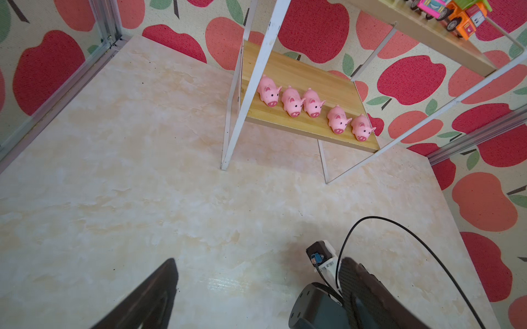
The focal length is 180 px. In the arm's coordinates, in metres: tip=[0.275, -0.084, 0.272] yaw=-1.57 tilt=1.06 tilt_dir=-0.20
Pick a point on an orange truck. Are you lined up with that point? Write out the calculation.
Orange truck: pixel (469, 11)
Going straight down, the gripper lands at: (204, 278)
Gap right in the image ≈ 0.231 m
Gap up in the image ≈ 0.241 m
Image right, in the arm's axes = (cos(yaw), sin(yaw)) = (cos(-1.57), sin(-1.57)) = (0.001, -1.000)
Image up, in the arm's axes = (-sin(yaw), cos(yaw)) = (1.000, 0.001)
Move = gap right × image right + gap up × image up = 0.231 × (0.001, -1.000) + 0.241 × (1.000, 0.001) = (0.241, -0.231) m
New position = tip + move = (0.275, -0.084) + (0.241, -0.231) = (0.516, -0.315) m
Distance to move = √(0.241² + (-0.231)²) = 0.334 m
Lined up (within 0.02 m)? 0.334 ≥ 0.02, so no
